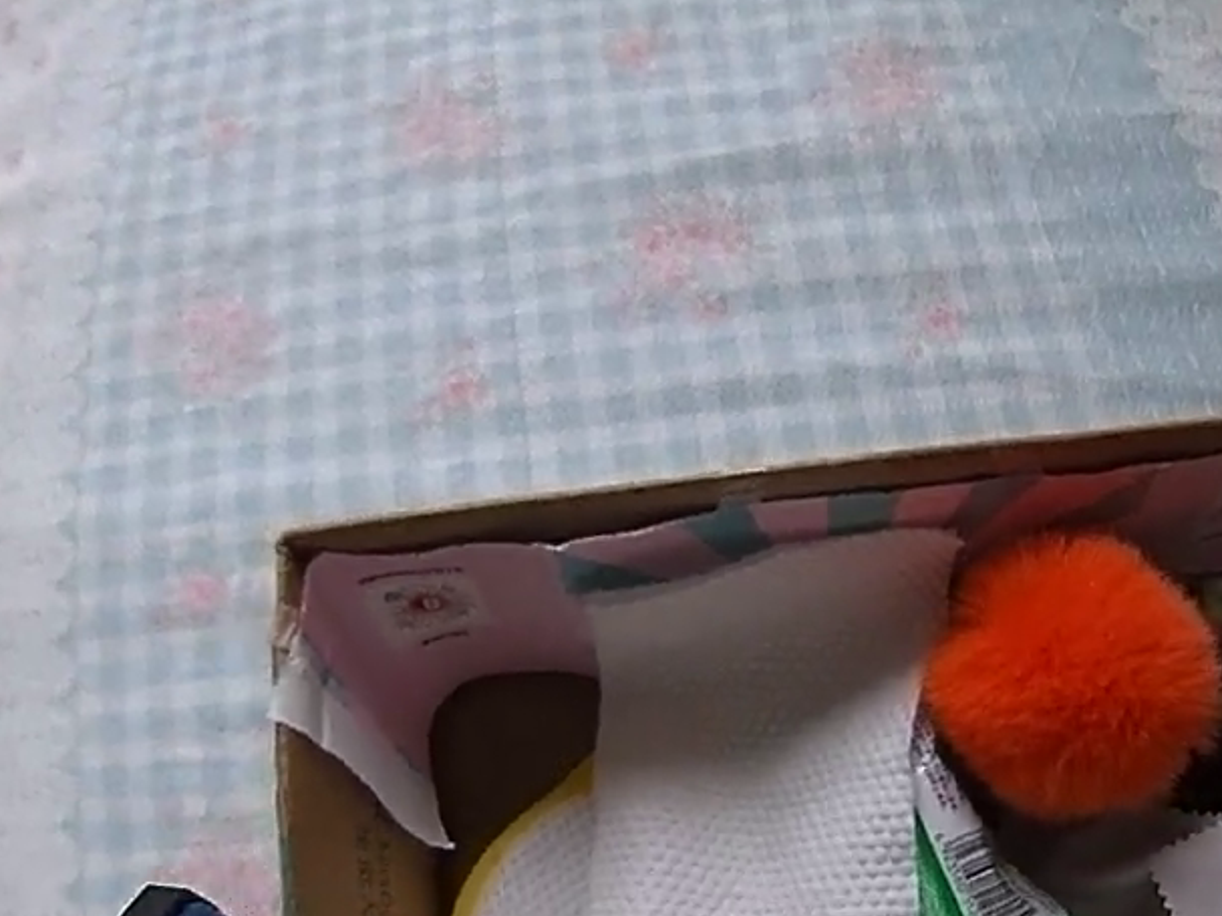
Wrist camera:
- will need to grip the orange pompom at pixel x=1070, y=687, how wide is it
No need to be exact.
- Approximately 7 centimeters.
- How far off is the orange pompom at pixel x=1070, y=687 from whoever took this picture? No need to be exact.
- Roughly 28 centimeters from the viewpoint.
